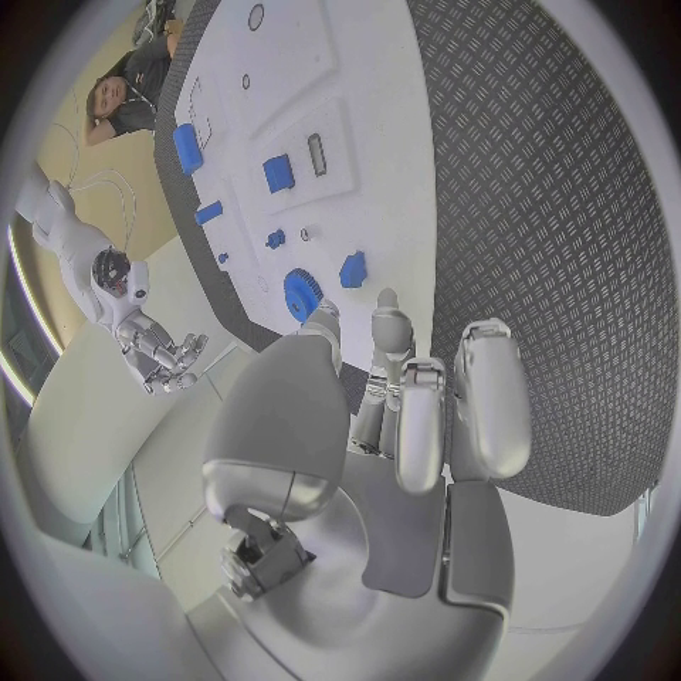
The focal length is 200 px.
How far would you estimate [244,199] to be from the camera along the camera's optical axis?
0.194m

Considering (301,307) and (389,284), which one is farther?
(301,307)

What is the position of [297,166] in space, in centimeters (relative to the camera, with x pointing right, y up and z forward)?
(-3.8, 11.1, 12.7)

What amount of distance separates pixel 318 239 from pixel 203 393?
1806mm

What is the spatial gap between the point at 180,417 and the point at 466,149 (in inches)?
80.03

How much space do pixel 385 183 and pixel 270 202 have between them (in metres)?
0.123

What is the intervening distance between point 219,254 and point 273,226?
0.180 metres

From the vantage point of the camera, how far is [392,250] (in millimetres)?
132

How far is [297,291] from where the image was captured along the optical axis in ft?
0.673

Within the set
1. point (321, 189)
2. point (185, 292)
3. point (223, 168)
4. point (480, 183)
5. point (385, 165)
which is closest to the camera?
point (480, 183)

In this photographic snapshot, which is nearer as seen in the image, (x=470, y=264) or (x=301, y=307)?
(x=470, y=264)

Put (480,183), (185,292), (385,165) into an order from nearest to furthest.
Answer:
(480,183), (385,165), (185,292)

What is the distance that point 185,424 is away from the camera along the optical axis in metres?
1.237

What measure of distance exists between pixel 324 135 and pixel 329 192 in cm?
3.4

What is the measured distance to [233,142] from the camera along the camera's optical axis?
15.1cm

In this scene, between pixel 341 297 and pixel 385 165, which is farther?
pixel 341 297

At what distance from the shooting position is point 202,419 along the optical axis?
124.7 cm

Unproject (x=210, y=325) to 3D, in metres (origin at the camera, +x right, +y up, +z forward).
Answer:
(-1.153, 0.114, 1.425)

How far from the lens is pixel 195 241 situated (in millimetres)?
399

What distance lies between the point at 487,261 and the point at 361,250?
93 millimetres

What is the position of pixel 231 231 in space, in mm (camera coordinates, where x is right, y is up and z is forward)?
(-161, 126, 231)

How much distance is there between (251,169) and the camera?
6.14 inches

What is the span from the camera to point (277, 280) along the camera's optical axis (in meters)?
0.250
